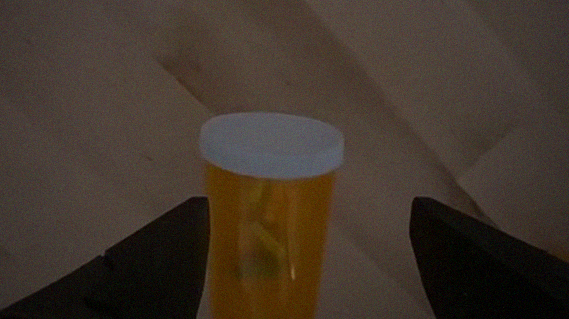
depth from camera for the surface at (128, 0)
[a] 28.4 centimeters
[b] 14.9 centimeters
[b]
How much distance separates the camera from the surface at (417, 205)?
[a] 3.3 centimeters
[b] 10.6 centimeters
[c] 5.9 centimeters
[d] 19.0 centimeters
[b]
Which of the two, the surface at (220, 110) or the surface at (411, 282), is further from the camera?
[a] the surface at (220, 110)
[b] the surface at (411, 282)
[b]
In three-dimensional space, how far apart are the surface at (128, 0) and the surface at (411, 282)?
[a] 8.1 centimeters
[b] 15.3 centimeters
[b]
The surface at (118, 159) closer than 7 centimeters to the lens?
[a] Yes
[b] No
[b]
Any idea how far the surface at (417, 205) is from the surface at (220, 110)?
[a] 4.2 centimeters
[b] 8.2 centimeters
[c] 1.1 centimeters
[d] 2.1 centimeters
[b]
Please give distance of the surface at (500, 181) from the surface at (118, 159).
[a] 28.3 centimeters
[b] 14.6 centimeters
[b]
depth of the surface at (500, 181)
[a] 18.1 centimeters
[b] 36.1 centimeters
[a]
